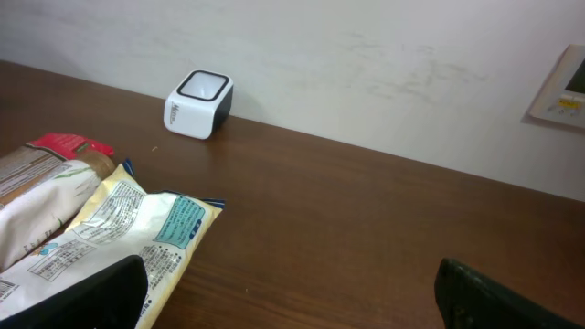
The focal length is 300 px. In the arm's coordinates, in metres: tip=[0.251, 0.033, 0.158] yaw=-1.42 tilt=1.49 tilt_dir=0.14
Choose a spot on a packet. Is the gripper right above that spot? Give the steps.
Packet: pixel (131, 222)
Going straight down, the gripper lands: below the image
Error right in the image ≈ -0.133 m
Error up in the image ≈ 0.155 m
Image right, in the arm's axes = (cos(yaw), sin(yaw)) = (cos(-1.42), sin(-1.42)) = (0.150, -0.989)
Image up, in the arm's axes = (-sin(yaw), cos(yaw)) = (0.989, 0.150)
Move = error right × image right + error up × image up = -0.133 × (0.150, -0.989) + 0.155 × (0.989, 0.150) = (0.133, 0.155) m
Target = tip + move = (0.251, 0.033) + (0.133, 0.155) = (0.384, 0.188) m
Distance to move = √(0.133² + 0.155²) = 0.204 m
Lined up (within 0.02 m)? 0.204 ≥ 0.02, so no
